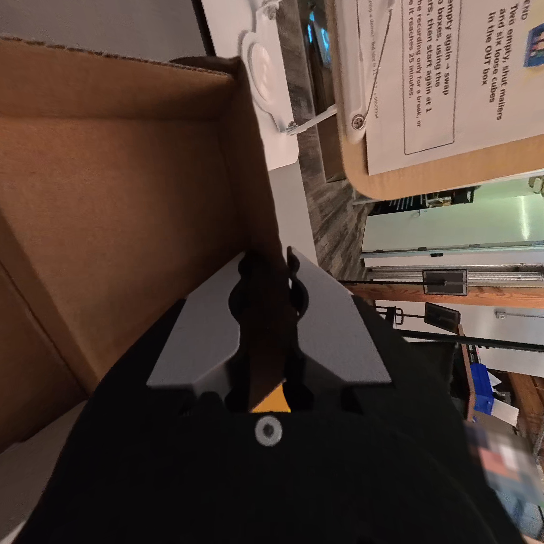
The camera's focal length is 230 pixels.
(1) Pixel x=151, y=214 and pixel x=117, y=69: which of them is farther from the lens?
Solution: Pixel x=151, y=214.
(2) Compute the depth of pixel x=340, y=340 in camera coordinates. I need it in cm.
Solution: It's roughly 7.6 cm from the lens.
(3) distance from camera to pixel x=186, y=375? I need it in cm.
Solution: Maybe 6.5 cm.
